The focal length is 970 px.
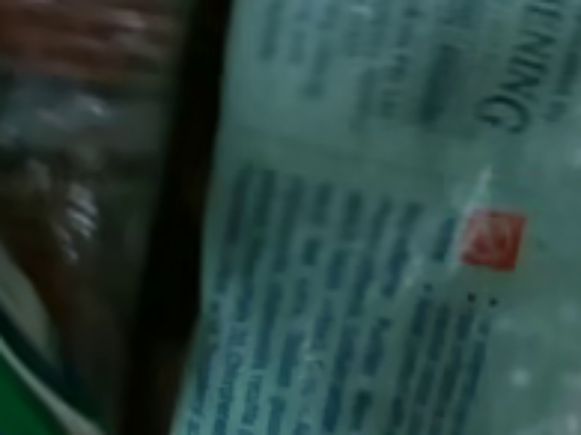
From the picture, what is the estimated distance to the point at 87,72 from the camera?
73 millimetres

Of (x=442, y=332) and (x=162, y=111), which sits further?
(x=442, y=332)

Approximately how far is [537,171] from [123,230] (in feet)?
0.164

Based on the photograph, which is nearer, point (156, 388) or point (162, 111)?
point (162, 111)

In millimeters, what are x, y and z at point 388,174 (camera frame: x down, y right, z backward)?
(-4, 10, -100)

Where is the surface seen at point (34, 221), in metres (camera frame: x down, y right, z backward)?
(0.000, -0.020, -0.074)

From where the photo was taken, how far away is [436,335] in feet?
0.360

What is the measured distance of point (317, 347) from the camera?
105 millimetres

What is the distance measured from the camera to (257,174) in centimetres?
9.7

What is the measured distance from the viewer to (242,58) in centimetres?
9.3

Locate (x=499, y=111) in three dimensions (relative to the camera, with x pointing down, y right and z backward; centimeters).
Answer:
(-1.1, 2.2, -10.3)

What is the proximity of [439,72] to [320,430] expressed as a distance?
0.041m

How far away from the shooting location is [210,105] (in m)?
0.094

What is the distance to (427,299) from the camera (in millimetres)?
108

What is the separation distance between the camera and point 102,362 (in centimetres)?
8.5

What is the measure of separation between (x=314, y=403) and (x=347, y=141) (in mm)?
30

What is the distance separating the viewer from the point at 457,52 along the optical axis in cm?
9.7

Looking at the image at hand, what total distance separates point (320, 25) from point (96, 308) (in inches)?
1.34
